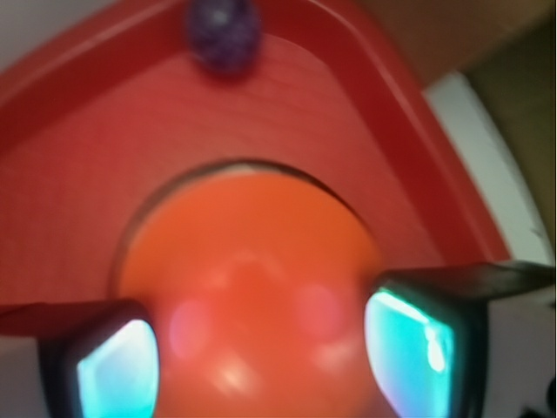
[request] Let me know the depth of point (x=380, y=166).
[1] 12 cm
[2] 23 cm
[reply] 1
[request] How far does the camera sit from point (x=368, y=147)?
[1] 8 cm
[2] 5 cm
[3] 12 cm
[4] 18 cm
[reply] 3
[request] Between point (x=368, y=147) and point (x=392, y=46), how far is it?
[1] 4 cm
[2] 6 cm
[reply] 1
